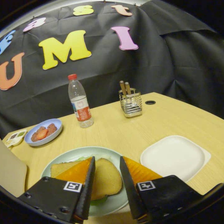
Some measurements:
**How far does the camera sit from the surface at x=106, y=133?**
Approximately 32.5 centimetres

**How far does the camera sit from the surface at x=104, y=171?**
Approximately 13.2 centimetres

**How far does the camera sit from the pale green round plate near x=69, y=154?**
Approximately 20.6 centimetres

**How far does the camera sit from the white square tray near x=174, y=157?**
Approximately 16.3 centimetres

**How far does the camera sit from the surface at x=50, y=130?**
Approximately 35.8 centimetres

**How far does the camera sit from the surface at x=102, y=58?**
Approximately 59.4 centimetres

